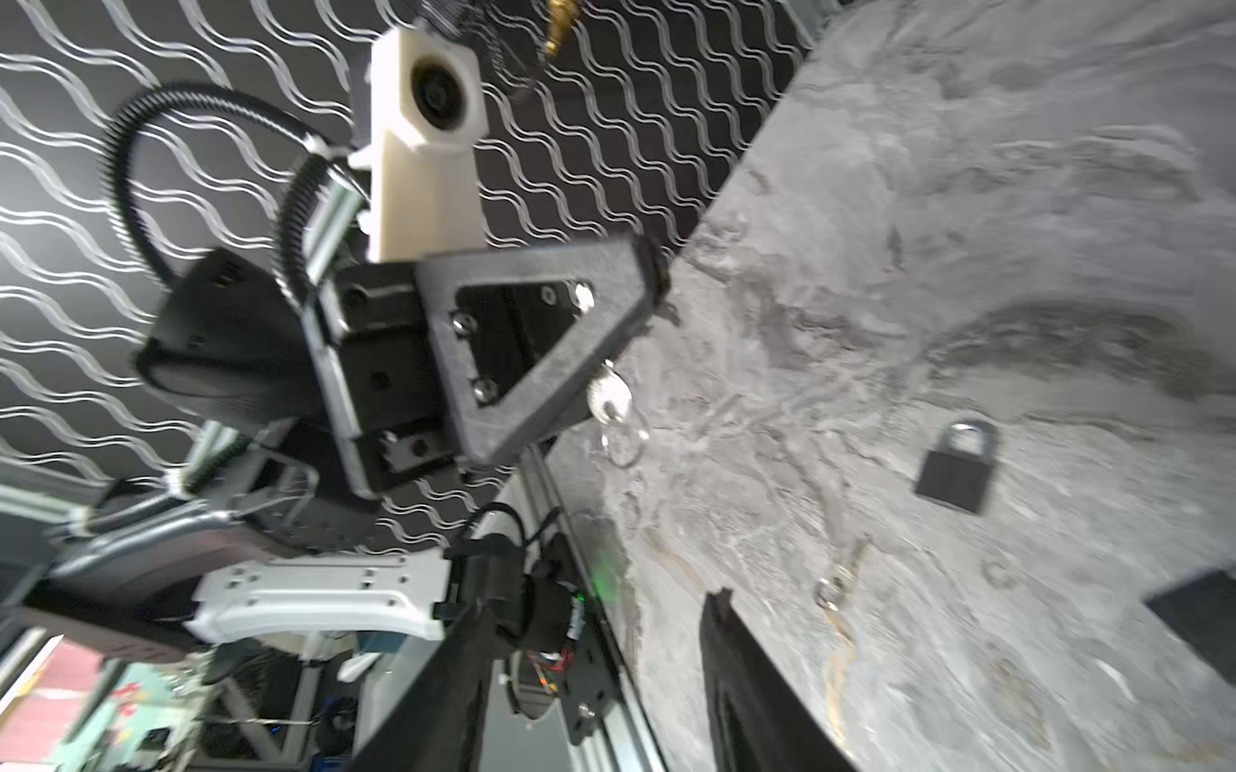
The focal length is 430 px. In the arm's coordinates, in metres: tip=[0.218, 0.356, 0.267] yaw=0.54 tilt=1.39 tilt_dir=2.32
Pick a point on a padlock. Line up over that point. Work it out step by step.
Padlock: at (955, 473)
Going straight down, the gripper lands at: (984, 753)
Error right in the picture ≈ 0.058 m (measured parallel to the ground, though from here the point appears left of the landing spot)
Error up in the picture ≈ 0.113 m
Picture right, in the arm's axes = (cos(yaw), sin(yaw)) = (cos(0.54), sin(0.54)) = (0.858, 0.514)
Picture up, in the arm's axes = (-sin(yaw), cos(yaw)) = (-0.514, 0.858)
Move = error right × picture right + error up × picture up = 0.058 × (0.858, 0.514) + 0.113 × (-0.514, 0.858) = (-0.008, 0.127) m
Goal = tip + move = (0.218, 0.356) + (-0.008, 0.127) = (0.210, 0.483) m
Distance to move = √((-0.008)² + 0.127²) = 0.127 m
Lined up to begin with (within 0.02 m)? 0.127 ≥ 0.02, so no
